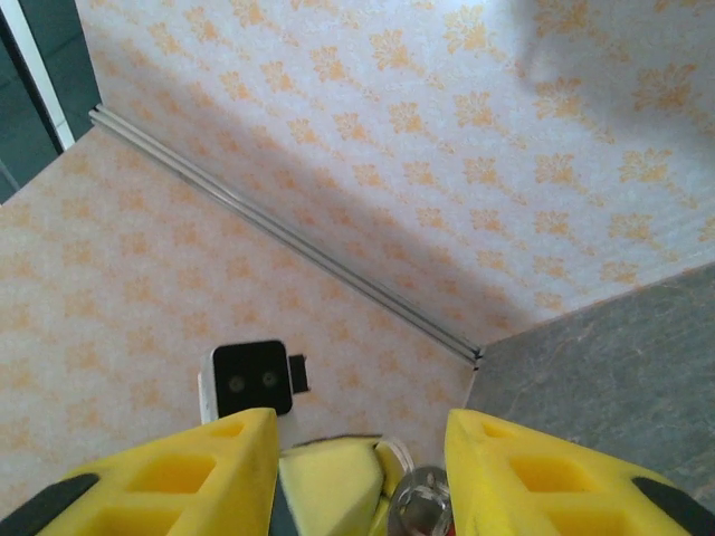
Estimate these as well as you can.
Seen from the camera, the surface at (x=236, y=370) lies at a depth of 22.5 cm.
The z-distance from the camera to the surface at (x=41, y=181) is 81.2 cm.
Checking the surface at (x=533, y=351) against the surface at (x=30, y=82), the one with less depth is the surface at (x=533, y=351).
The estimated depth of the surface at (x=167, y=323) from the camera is 80.1 cm.
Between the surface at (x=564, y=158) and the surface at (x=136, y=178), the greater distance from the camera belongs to the surface at (x=136, y=178).
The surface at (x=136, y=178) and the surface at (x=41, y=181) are 16.1 cm apart.
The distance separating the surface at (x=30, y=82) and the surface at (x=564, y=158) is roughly 256.0 cm.
